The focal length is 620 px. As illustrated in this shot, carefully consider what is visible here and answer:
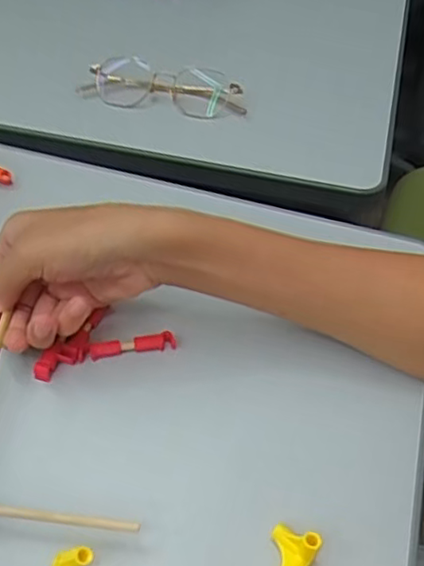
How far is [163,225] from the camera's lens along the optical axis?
14.35 inches

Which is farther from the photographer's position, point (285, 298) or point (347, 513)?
point (285, 298)

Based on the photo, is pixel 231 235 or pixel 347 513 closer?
pixel 347 513

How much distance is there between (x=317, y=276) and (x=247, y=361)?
0.077 metres

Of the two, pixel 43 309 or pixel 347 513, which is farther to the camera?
pixel 43 309

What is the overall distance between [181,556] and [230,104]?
1.421 feet

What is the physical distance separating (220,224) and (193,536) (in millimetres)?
178

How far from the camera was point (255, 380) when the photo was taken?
1.300 ft

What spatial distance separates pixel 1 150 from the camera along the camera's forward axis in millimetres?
566

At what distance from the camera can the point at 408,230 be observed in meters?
1.103

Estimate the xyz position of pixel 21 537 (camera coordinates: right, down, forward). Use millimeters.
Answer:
(-99, 134, 324)

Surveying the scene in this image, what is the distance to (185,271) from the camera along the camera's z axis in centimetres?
37.4

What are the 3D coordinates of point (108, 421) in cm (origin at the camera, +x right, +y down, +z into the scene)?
(-6.1, 8.4, 37.3)

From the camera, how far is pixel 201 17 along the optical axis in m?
1.110

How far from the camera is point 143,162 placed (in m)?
0.568

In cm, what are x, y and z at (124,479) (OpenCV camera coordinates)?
(-4.9, 11.2, 34.8)

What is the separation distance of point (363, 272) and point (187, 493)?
0.165 metres

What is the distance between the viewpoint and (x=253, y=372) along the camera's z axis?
1.314 feet

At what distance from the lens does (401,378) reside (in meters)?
0.389

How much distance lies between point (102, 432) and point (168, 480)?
51 mm

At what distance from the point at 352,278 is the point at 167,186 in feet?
0.713
